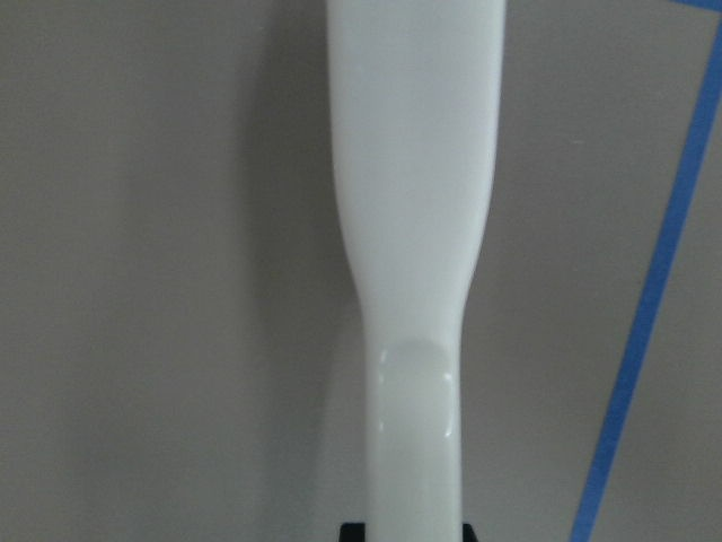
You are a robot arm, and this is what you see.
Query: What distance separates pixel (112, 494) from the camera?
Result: 24.9 centimetres, roughly.
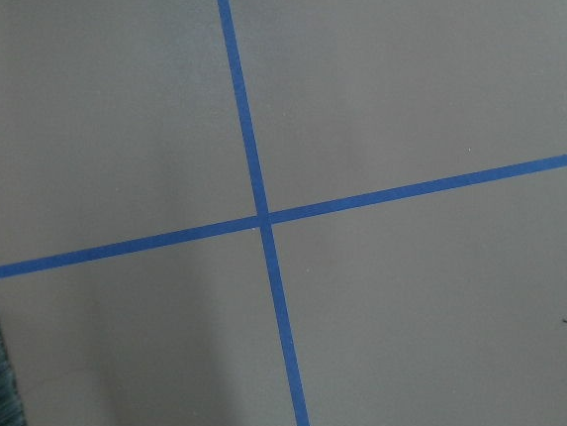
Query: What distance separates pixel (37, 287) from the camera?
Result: 37.5 centimetres, roughly.
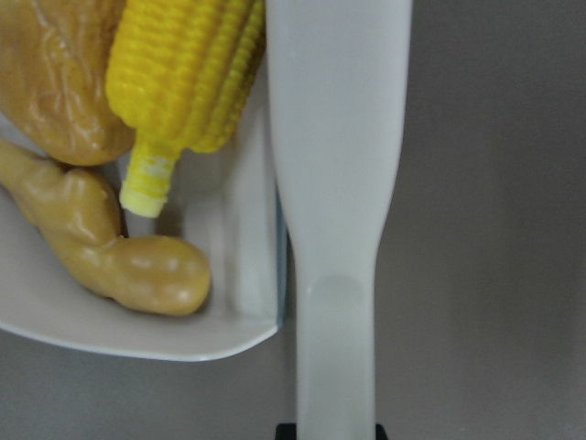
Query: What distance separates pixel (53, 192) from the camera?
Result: 19.1 centimetres, roughly.
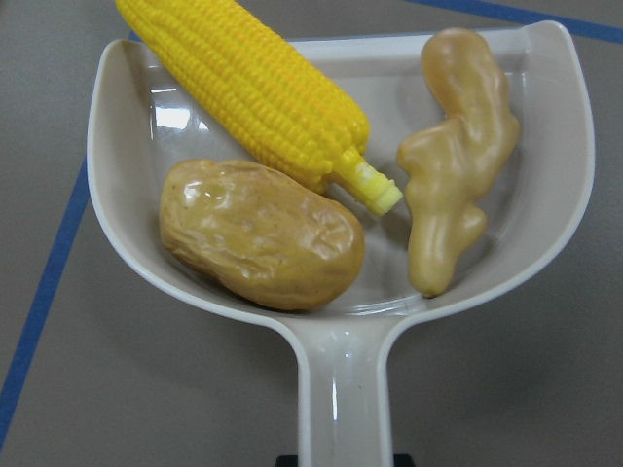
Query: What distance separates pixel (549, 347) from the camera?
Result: 21.8 centimetres, roughly.
